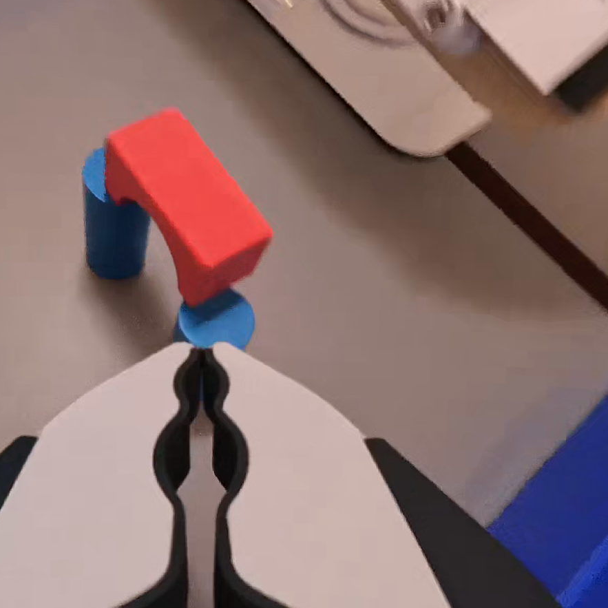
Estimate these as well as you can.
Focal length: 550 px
Which is farther out, the spot at (x=18, y=463) or the spot at (x=37, y=264)? Answer: That's the spot at (x=37, y=264).
Please identify which of the spot at (x=317, y=547) and the spot at (x=95, y=254) is nearest the camera. Answer: It's the spot at (x=317, y=547).
I'd like to know which is nearer the camera: the spot at (x=19, y=190) or the spot at (x=394, y=304). Answer: That's the spot at (x=19, y=190).
Next, the distance between the spot at (x=394, y=304) and the spot at (x=18, y=463). Answer: Estimated: 25.1 cm.
Estimate the camera's range to the spot at (x=418, y=205). Answer: Depth: 35.3 cm.
